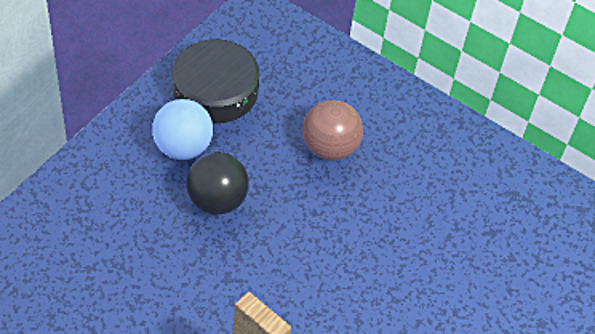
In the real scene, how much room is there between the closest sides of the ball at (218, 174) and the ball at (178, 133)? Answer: 1.2 centimetres
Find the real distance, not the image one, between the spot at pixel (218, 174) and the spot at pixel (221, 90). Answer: 11.4 centimetres
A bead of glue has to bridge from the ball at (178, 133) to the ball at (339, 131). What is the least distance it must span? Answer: 8.4 centimetres
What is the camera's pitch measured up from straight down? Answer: 35°
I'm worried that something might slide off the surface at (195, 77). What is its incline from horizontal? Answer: 0°
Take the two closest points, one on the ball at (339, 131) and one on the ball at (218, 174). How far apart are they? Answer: 6.8 centimetres
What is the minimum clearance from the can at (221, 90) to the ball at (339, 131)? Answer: 5.8 centimetres
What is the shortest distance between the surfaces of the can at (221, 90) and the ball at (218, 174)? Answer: 5.8 centimetres
